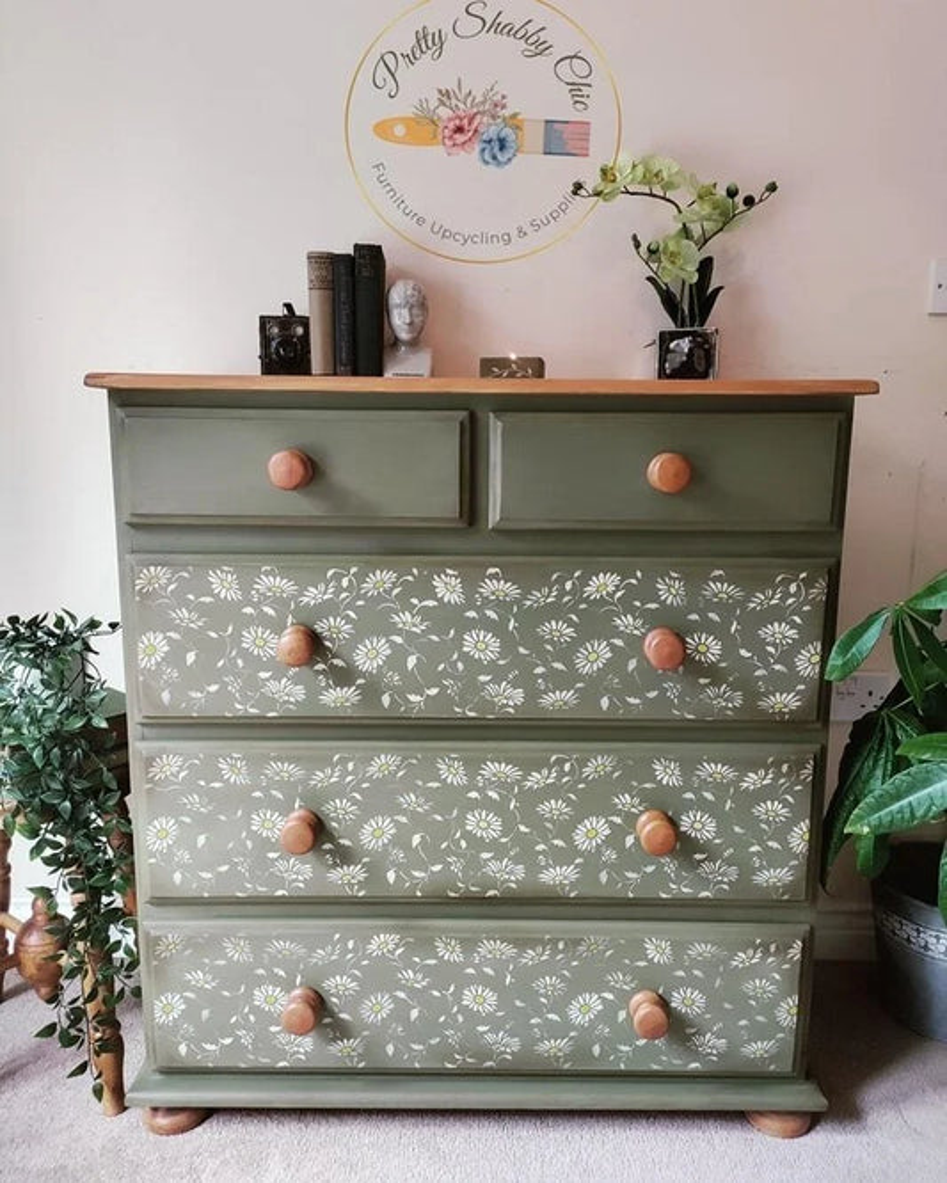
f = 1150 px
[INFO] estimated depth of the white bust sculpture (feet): 5.2
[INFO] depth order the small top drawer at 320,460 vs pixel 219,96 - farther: pixel 219,96
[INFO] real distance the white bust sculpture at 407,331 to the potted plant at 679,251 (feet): 1.3
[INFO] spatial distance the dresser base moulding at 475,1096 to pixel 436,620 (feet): 2.0
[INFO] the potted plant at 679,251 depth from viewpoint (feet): 5.1
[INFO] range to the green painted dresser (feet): 4.4
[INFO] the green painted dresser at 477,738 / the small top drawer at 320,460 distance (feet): 1.2
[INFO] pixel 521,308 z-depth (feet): 5.5
